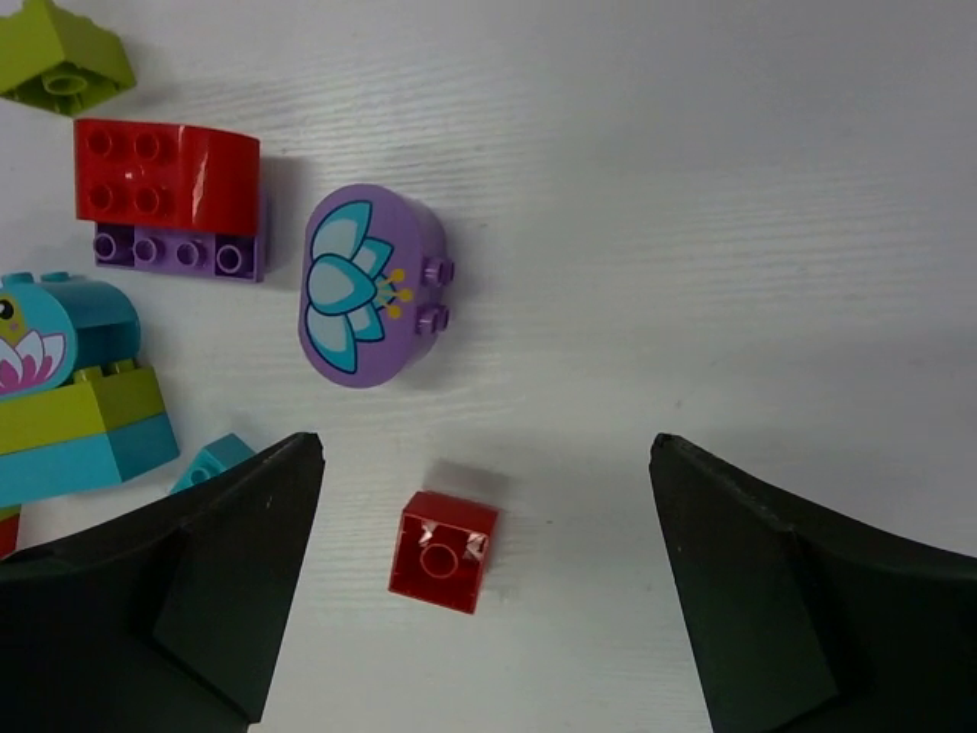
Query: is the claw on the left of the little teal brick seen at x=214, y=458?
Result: No
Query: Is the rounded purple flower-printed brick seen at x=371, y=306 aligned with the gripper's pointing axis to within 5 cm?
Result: Yes
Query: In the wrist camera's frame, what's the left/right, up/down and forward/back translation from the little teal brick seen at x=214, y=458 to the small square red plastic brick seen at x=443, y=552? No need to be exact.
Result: Right 8 cm, down 3 cm, back 0 cm
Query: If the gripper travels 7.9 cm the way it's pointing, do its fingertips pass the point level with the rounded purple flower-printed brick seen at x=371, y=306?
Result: Yes
